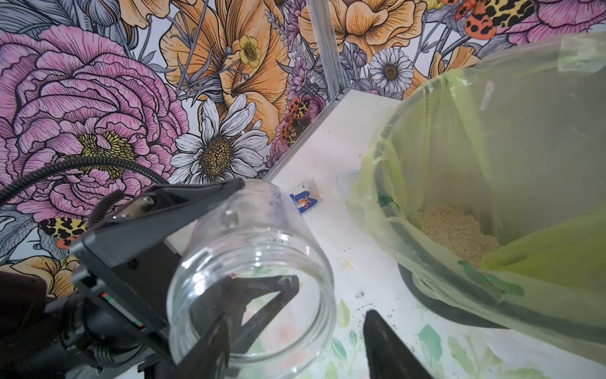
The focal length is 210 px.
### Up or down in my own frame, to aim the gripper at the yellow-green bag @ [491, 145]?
up

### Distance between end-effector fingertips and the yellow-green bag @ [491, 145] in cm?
28.9

